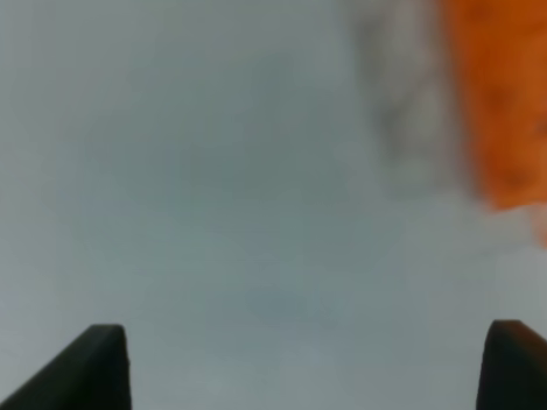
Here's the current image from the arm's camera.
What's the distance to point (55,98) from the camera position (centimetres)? About 25.5 cm
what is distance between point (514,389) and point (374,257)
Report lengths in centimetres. About 15.7 cm
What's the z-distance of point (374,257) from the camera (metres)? About 0.264 m
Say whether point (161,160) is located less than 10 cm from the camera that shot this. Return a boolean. False
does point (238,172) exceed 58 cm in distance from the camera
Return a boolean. False
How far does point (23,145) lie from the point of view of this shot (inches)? About 10.1 in
